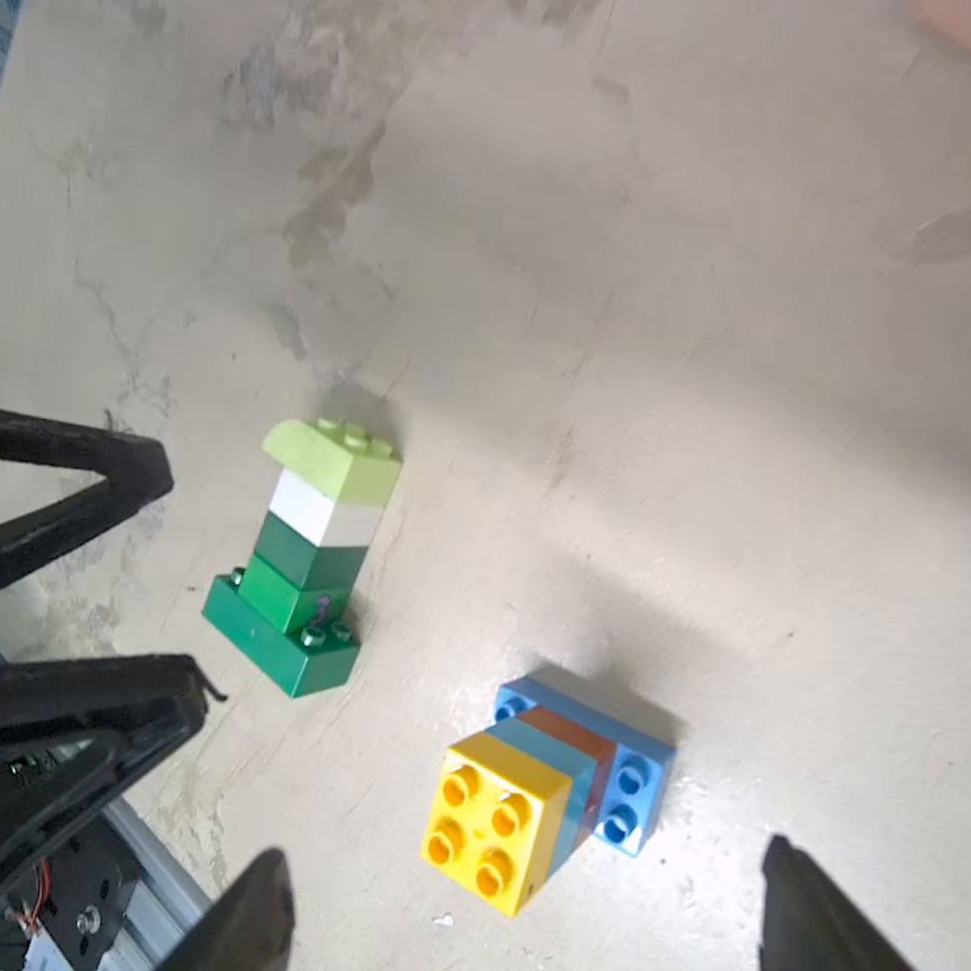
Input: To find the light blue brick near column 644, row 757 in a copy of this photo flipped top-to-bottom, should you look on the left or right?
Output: Right.
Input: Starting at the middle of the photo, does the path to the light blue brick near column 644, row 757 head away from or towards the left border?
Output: Away from.
